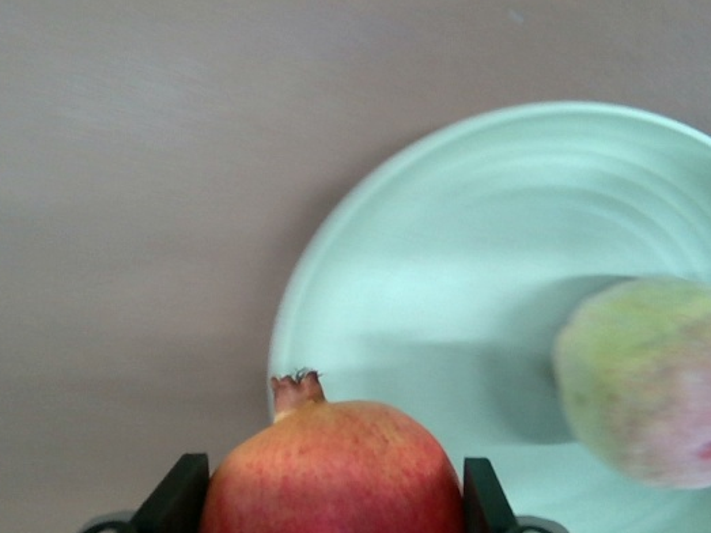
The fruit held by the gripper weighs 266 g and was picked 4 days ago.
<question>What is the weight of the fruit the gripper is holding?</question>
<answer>The fruit held by the gripper weighs 266 g.</answer>
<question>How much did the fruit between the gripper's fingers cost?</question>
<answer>Can't tell from the photo.</answer>
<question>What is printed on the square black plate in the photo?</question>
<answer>The plate is round and pale green, with no visible print.</answer>
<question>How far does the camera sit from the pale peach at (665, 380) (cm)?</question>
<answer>17.8</answer>
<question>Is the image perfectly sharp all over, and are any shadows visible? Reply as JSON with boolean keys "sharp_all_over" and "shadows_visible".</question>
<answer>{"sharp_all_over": false, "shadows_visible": true}</answer>
